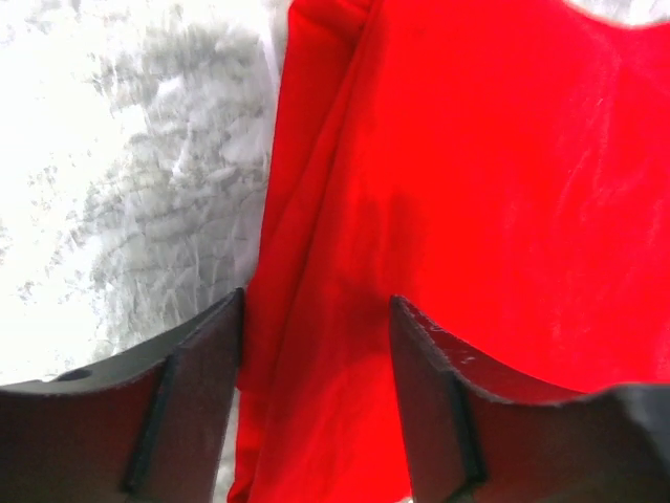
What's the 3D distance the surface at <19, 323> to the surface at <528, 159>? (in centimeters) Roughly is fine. I'd say 19 cm.
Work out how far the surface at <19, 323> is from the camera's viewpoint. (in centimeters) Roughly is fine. Depth: 13 cm.
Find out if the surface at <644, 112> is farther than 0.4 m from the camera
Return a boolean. false
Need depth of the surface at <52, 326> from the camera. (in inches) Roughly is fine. Roughly 5 in from the viewpoint.
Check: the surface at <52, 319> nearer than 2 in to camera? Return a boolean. false
